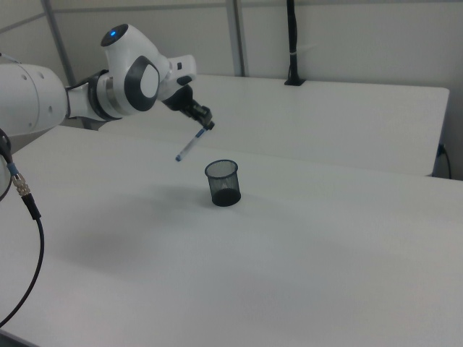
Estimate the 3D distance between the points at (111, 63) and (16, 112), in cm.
28.1
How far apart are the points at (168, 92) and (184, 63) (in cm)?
7.3
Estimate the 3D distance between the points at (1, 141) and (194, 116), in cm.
55.3
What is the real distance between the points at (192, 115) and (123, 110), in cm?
22.6
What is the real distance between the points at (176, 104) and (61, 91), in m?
0.355
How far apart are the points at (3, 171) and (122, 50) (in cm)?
39.4
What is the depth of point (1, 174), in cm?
56.7
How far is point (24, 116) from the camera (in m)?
0.652
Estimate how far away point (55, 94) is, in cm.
69.0
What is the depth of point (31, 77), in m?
0.665
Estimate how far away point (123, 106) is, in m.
0.879
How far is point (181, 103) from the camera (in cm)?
102.7
